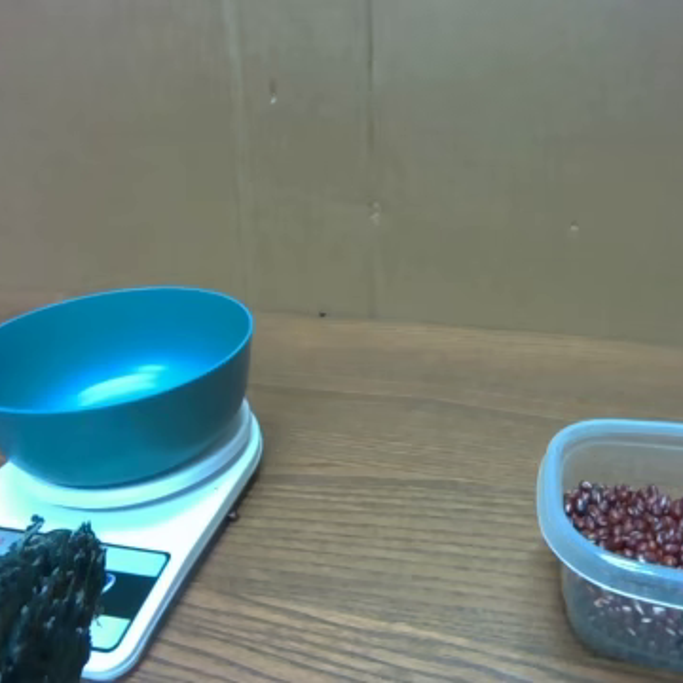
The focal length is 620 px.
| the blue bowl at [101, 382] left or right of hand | Left. |
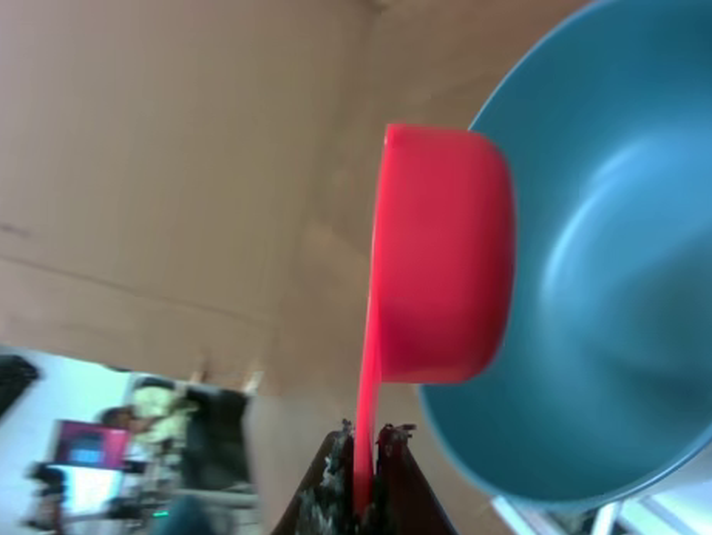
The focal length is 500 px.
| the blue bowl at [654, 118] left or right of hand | Right. |
